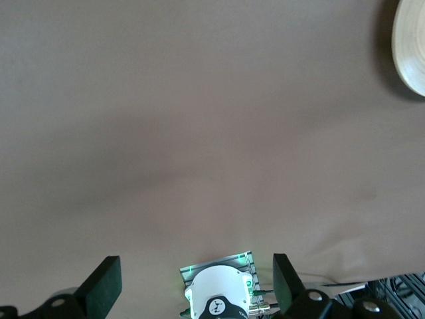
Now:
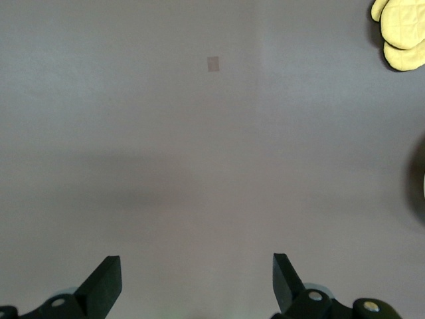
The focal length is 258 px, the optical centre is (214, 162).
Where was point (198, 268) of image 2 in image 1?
[190, 213]
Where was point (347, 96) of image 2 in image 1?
out of view
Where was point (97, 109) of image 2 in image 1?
[5, 80]
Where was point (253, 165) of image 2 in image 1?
[208, 88]
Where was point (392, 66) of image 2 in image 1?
out of view
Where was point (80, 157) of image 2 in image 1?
[16, 142]
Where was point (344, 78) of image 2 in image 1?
out of view
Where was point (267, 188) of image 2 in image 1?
[232, 109]
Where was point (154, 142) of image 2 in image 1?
[89, 98]
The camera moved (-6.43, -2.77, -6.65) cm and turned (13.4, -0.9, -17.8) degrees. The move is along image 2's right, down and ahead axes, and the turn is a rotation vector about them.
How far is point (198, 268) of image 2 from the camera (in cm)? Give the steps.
Match in image 1: (190, 213)
Lens distortion: small
Corrected for the turn = (190, 213) rotated by (-13.4, 0.9, 17.8) degrees = (167, 269)
Disparity in x = 167 - 198 = -31 px
Pixels from centre = 167 - 214 = -47 px
Depth = (focal length × move right - pixels from centre × move ahead) / disparity = (258 × (-6.43) - (-47) × (-6.65)) / (-31) = (-1658.94 - 312.55) / (-31) = -1971.49 / (-31) = 63.6 cm
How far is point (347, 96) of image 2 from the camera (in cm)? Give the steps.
Match in image 1: out of view, so can't triangulate
Depth by eye ≈ 55.4 cm
